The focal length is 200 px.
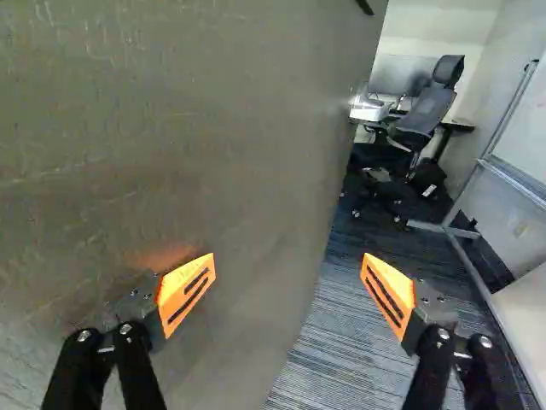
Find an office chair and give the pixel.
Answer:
(426, 110)

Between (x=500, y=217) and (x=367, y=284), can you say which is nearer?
(x=367, y=284)

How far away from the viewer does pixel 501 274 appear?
131.8 cm

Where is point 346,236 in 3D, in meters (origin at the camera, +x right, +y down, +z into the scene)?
(0.528, 0.181, 1.621)

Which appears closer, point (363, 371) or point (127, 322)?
point (127, 322)

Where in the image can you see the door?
[212,127]

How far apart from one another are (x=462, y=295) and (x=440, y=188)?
146.1 cm

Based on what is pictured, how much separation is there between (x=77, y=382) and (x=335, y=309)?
1184 millimetres

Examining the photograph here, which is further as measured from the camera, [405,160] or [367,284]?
[405,160]

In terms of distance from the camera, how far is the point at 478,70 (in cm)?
204.9

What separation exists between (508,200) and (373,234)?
94.1cm

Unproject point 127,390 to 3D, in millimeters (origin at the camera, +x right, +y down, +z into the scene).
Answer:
(-61, 70, 78)

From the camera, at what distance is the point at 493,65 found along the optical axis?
1825 mm

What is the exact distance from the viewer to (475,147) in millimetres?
1895

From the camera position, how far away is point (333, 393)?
0.806 m

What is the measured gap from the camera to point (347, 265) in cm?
137.4

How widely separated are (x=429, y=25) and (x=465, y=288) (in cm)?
256.5

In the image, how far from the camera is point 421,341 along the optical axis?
10.6 centimetres

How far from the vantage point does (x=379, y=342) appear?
97.4 centimetres
